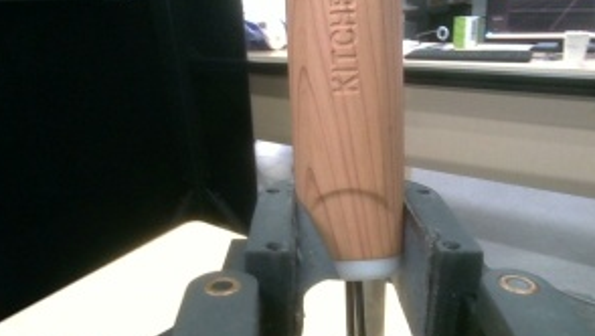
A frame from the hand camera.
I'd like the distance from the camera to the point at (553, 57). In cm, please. 137.2 cm.
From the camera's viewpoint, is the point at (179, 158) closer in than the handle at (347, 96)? Nope.
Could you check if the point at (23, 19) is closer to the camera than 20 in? Nope.
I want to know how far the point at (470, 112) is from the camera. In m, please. 1.388 m.
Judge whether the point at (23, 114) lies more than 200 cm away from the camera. Nope.
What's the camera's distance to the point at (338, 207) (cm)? 9.3 cm.
